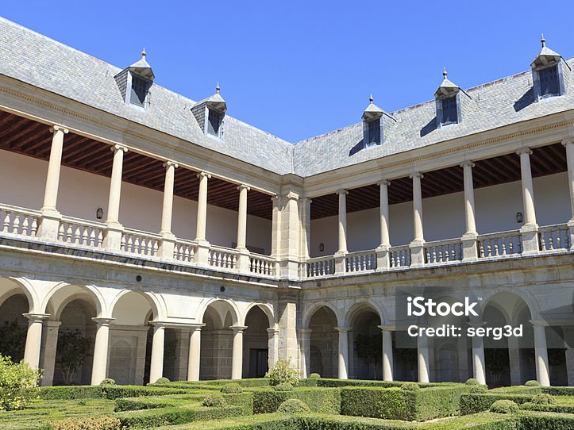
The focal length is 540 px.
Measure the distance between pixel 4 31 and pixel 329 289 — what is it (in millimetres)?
16009

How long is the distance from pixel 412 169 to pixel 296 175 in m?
5.75

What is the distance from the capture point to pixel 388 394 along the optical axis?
15.0m

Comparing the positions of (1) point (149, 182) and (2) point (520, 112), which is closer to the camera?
(2) point (520, 112)

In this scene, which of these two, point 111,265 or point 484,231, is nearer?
point 111,265

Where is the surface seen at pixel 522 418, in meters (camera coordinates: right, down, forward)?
(4.35, 3.76, 9.76)

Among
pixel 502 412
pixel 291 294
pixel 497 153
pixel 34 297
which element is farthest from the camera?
pixel 291 294

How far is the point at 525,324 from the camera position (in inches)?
848

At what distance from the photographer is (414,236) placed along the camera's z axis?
23485 mm

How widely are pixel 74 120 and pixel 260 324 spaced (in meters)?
15.5

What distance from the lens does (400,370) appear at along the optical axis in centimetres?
2497

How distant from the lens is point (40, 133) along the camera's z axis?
20344 millimetres

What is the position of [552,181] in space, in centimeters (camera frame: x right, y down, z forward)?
(1135, -144, 2271)

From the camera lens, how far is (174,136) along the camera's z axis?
21717mm

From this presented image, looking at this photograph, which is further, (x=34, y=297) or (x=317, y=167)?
(x=317, y=167)

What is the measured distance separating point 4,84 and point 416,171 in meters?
15.2

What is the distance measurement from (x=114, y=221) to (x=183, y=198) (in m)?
8.11

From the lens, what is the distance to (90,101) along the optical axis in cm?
2075

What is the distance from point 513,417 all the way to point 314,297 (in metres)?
15.2

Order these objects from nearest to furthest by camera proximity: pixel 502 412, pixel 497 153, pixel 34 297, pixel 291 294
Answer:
pixel 502 412 < pixel 34 297 < pixel 497 153 < pixel 291 294

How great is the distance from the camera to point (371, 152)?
2569 cm

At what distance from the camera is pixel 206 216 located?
28.9m

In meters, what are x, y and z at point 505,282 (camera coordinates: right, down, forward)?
(7.74, 2.38, 18.88)
